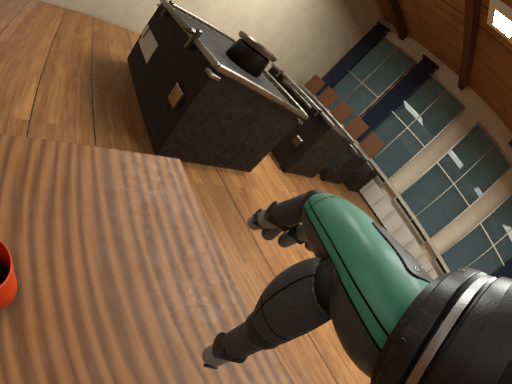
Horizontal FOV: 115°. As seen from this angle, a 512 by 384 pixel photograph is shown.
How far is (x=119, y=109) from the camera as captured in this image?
6.459 feet

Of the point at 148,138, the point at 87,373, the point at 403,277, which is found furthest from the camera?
the point at 148,138

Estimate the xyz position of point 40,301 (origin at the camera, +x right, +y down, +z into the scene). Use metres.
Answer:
(-0.383, 0.195, 0.309)

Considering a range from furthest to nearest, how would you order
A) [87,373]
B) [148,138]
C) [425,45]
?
[425,45] > [148,138] > [87,373]

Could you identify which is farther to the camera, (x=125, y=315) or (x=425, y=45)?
(x=425, y=45)

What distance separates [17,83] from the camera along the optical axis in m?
1.233

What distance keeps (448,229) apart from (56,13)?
8528 millimetres

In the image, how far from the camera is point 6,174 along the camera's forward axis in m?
0.377

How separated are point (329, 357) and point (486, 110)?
6484 mm

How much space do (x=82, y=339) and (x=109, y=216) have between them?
297 millimetres

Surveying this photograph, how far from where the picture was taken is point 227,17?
4.110 metres

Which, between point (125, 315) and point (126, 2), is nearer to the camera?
point (125, 315)

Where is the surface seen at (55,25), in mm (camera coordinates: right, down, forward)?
(-2511, -2085, 1997)

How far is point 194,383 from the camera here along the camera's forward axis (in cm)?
40.5

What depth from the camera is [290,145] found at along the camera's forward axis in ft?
11.174

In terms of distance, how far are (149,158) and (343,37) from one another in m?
7.054

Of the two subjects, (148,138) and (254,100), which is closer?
(254,100)

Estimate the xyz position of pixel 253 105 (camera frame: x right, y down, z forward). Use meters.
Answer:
(-0.019, -0.669, 1.896)

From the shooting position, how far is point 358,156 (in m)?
4.348

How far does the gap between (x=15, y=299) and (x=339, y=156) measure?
4569 mm

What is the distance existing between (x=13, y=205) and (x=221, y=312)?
54.6cm

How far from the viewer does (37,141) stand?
486mm

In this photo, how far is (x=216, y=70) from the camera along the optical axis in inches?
56.61
